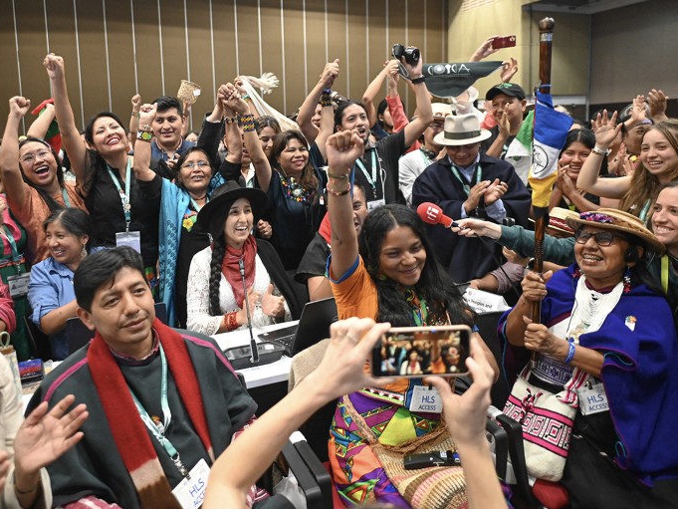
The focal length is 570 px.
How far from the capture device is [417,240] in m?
2.21

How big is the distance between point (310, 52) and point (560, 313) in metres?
9.14

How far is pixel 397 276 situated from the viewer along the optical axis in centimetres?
223

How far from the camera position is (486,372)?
1.06m

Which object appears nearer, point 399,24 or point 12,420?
point 12,420

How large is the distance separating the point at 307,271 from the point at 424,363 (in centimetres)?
198

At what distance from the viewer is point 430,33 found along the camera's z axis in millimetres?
11333

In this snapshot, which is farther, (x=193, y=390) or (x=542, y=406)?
(x=542, y=406)

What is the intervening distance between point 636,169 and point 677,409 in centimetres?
165

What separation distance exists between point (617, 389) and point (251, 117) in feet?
8.95

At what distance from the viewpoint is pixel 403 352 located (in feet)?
3.57

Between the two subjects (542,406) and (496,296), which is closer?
(542,406)

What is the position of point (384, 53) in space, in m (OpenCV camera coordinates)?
(0.88, -3.87, 11.06)

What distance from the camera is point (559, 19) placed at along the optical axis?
10.3m

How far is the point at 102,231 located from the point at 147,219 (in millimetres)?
278

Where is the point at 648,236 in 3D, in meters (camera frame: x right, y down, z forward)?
(1.17, -0.07, 2.18)

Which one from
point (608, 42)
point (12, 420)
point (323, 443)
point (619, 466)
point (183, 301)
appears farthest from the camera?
point (608, 42)

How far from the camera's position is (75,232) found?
2.94 meters

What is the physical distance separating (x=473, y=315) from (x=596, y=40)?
10.1m

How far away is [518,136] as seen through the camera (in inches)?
177

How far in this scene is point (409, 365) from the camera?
1099mm

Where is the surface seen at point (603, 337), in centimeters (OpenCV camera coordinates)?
(99, 31, 214)

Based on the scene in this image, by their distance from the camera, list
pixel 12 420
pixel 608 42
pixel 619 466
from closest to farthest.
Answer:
pixel 12 420 → pixel 619 466 → pixel 608 42
